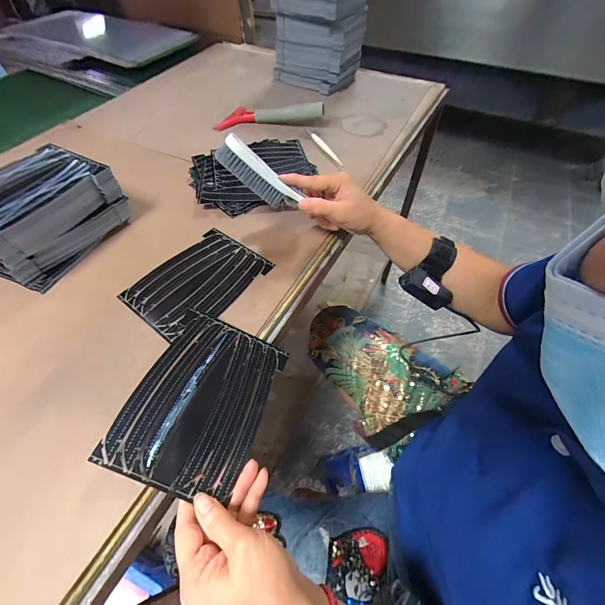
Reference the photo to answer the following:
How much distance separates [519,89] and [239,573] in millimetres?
1693

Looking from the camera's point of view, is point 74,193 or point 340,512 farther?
point 340,512

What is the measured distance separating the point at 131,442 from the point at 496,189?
1.877 meters

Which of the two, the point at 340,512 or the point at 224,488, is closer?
the point at 224,488

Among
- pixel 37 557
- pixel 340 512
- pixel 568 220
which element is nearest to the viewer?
pixel 37 557

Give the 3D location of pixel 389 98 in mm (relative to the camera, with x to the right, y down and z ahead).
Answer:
(187, -439, 648)

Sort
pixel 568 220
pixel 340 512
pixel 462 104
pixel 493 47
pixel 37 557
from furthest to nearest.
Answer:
pixel 568 220, pixel 462 104, pixel 493 47, pixel 340 512, pixel 37 557

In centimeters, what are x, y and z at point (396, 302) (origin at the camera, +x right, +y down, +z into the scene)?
(38.9, -0.1, 125.2)

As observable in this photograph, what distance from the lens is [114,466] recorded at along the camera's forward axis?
24.7 centimetres

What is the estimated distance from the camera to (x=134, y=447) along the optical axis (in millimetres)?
257

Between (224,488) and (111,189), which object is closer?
(224,488)

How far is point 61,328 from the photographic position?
1.099 ft

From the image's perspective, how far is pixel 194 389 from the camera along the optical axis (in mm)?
292

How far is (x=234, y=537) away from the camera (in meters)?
0.224

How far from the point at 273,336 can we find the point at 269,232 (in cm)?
16.1

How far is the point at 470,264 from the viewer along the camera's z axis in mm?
417

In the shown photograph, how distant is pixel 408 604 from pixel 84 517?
10.56 inches

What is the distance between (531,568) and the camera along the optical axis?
17.2cm

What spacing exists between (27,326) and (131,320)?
0.364 ft

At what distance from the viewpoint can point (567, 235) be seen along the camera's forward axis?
136.5 cm

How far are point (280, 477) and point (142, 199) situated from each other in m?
0.831

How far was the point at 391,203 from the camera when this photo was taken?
147.2 cm

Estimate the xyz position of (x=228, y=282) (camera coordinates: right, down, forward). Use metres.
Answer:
(-0.093, -0.025, 0.379)
